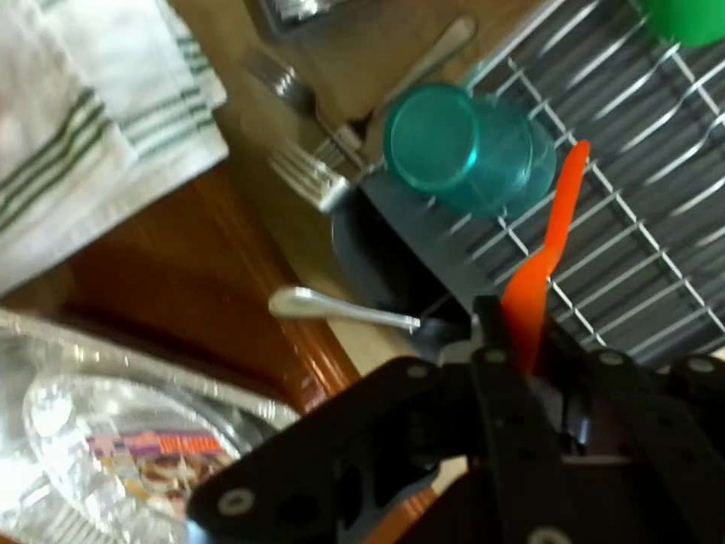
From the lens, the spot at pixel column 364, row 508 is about 106 millimeters away.
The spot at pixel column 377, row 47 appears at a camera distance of 474 millimeters.
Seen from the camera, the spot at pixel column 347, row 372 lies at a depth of 467 millimeters.
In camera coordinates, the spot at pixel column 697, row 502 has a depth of 72 millimeters.
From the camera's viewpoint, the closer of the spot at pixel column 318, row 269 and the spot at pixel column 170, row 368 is the spot at pixel column 170, row 368.
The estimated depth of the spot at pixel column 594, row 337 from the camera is 478 millimeters.
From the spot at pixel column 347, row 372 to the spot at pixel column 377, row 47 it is 277 millimeters.
